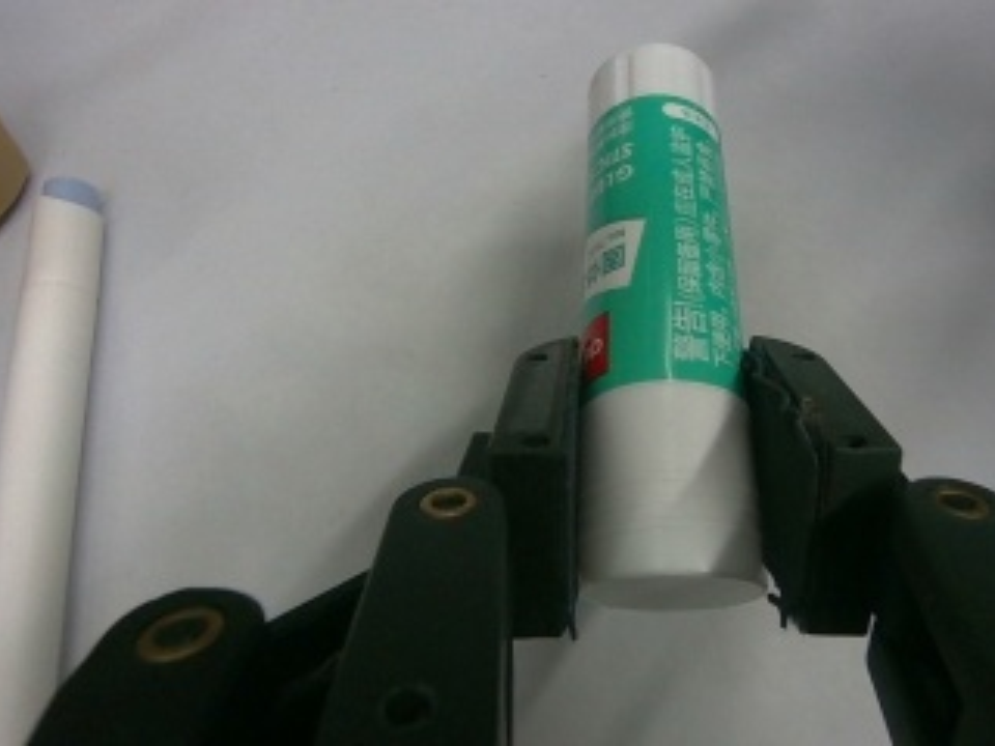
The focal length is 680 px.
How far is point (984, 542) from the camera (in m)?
0.06
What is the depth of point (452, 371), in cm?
15.1
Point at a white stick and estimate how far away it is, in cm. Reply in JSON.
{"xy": [10, 676], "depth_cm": 11.1}
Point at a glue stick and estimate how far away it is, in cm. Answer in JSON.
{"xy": [666, 536], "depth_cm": 7.3}
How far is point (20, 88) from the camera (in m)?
0.17
